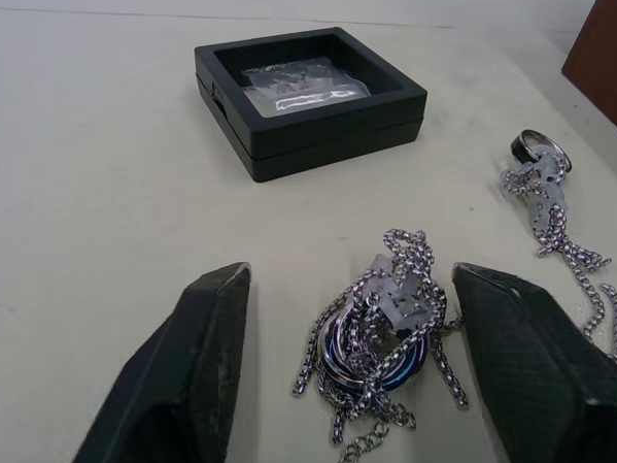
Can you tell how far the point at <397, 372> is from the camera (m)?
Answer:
About 0.083 metres.
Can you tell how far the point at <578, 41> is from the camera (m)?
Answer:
About 0.194 metres.
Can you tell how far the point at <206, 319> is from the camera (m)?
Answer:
About 0.066 metres.
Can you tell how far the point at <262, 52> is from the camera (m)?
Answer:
About 0.173 metres.
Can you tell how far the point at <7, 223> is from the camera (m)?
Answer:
About 0.120 metres.
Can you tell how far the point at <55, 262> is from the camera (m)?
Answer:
About 0.110 metres.
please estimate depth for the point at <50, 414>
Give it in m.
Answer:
About 0.083 metres.
